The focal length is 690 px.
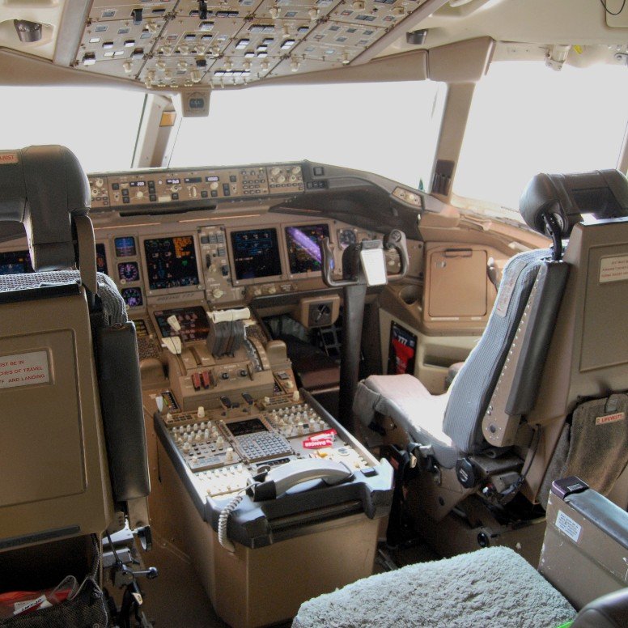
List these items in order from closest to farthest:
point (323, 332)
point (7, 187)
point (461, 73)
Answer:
point (7, 187)
point (461, 73)
point (323, 332)

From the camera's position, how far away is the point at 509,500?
2.28 meters

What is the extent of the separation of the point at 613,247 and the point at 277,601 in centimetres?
154

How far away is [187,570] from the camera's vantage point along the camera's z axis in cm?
271

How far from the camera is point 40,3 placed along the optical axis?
2.09 metres

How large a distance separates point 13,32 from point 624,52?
264 centimetres

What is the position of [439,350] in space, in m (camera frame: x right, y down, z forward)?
(0.67, 0.19, 3.68)

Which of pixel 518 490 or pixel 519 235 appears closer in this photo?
pixel 518 490

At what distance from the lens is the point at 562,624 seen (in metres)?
1.63

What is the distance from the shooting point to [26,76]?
8.72ft

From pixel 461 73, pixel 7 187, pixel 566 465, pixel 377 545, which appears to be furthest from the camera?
pixel 461 73

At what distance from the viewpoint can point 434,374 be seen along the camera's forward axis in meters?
3.67

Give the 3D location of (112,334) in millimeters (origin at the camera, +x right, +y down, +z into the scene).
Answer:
(-465, 48, 1596)

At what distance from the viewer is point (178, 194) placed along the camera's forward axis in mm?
3203

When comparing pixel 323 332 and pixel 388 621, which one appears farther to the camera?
pixel 323 332

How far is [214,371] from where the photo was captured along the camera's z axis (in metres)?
3.17

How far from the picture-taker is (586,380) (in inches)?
81.4

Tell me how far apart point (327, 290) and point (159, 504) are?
1445 mm

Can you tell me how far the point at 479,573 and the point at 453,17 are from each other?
2.15 m

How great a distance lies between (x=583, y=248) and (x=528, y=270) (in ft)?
0.54

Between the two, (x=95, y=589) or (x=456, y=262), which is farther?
(x=456, y=262)

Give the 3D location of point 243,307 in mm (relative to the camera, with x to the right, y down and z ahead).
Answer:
(-346, -30, 3412)

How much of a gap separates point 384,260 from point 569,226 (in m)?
1.17
